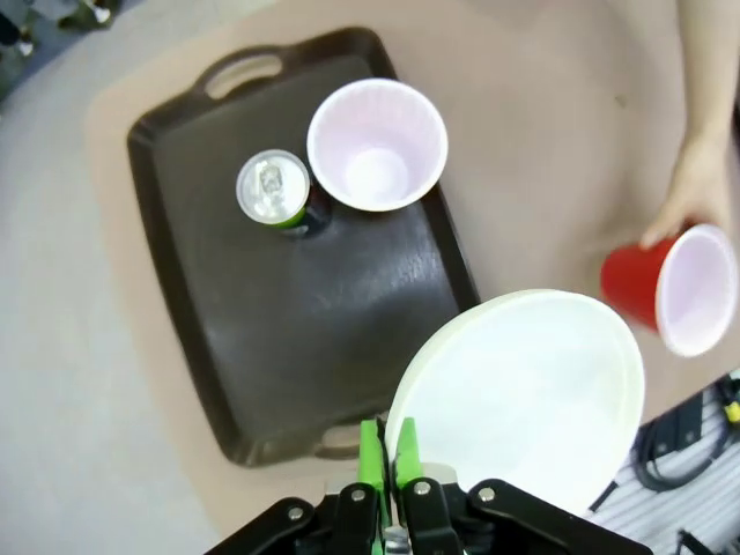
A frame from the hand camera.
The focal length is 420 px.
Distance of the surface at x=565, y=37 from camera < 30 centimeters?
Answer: No
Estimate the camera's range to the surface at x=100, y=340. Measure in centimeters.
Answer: About 118.8 centimeters
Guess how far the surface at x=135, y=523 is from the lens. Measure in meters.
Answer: About 1.211 meters
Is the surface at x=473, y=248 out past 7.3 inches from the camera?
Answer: Yes
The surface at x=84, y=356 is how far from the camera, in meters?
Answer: About 1.191 meters
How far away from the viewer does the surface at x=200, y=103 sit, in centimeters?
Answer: About 38.8 centimeters
